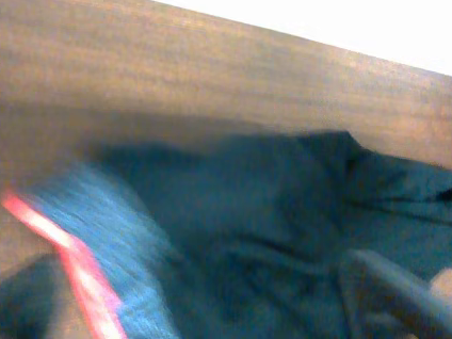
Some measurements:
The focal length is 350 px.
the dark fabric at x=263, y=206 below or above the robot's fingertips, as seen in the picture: above
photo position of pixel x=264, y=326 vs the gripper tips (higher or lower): lower
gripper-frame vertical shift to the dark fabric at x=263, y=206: down: 14.4 cm
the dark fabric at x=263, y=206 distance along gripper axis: 23.0 cm
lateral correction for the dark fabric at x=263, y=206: right: 6.0 cm
